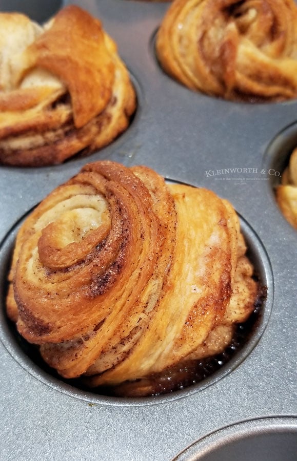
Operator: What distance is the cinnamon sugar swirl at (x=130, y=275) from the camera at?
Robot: about 0.184 metres
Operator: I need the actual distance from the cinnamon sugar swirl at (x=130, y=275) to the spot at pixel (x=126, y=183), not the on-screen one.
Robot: about 0.028 metres
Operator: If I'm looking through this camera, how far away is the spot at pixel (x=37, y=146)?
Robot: about 0.252 metres
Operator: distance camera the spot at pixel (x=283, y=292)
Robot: about 0.210 metres
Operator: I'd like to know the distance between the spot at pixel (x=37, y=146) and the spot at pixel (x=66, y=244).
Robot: about 0.073 metres
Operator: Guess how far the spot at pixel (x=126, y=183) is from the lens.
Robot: about 0.197 metres
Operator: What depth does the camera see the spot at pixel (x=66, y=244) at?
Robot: about 0.189 metres
